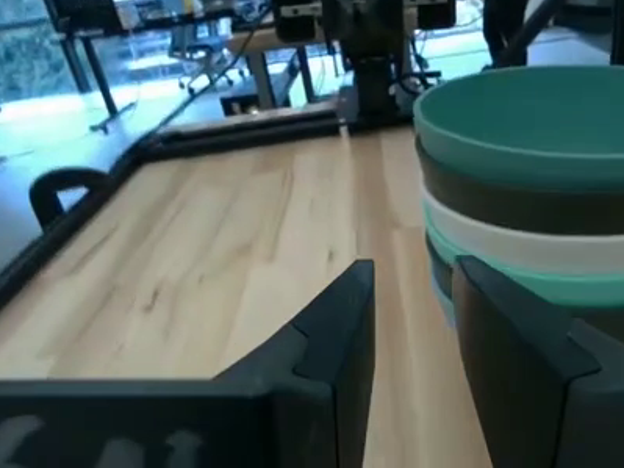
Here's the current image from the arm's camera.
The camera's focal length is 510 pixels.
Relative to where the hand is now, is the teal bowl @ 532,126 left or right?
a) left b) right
b)
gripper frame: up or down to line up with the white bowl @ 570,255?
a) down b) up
a)
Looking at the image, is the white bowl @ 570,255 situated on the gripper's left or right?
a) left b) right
b)
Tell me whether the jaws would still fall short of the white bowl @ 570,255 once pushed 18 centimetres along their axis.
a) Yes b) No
b)
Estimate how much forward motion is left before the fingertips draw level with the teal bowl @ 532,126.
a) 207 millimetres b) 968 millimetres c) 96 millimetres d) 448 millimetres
a)
